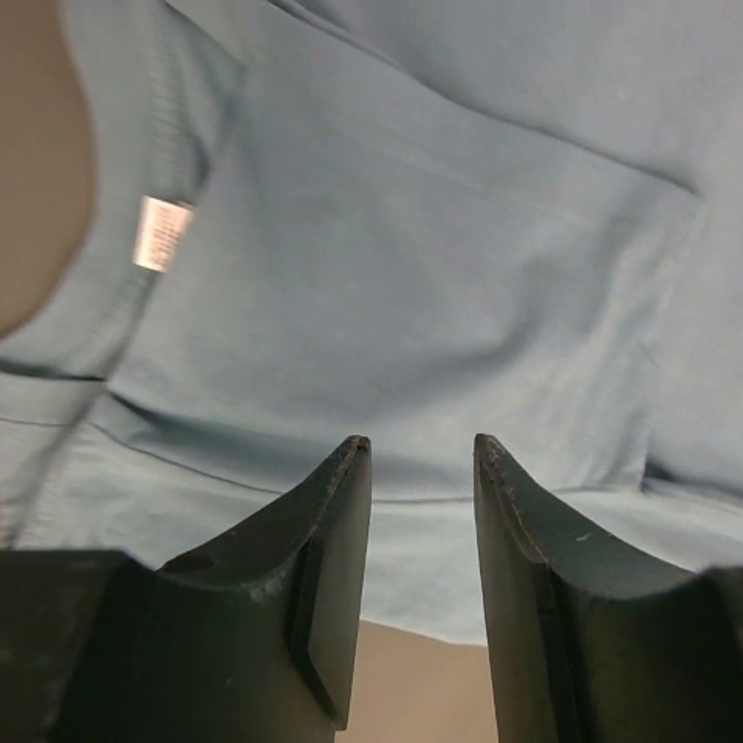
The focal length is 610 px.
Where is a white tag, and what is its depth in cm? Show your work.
Position in the image: (158, 234)
Endpoints: (151, 269), (168, 201)
Apparent span = √((168 - 151)² + (269 - 201)²) = 70 px
True span ≈ 2.5 cm
Distance from the camera = focal length · true span / apparent span = 610 · 2.5 / 70 = 21.8 cm
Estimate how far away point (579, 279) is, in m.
0.24
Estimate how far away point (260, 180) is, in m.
0.21
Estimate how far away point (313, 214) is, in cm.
21.8
